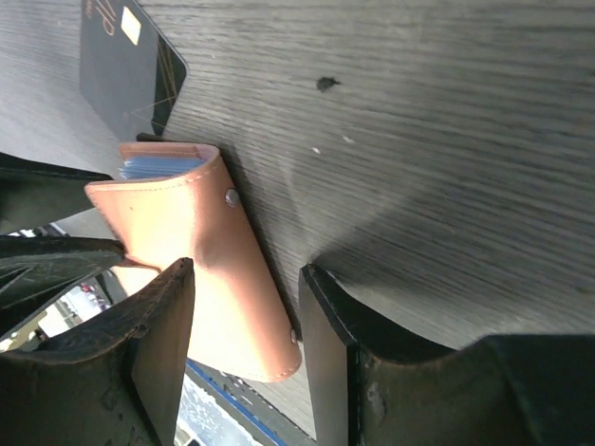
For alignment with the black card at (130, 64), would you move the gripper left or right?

left

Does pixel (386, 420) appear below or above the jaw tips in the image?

below

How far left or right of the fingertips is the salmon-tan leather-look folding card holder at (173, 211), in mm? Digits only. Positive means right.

-26

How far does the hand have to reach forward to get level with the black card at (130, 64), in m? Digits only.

0.062

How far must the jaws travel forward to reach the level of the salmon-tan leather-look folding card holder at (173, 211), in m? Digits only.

0.014

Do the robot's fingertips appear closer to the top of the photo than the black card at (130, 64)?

no

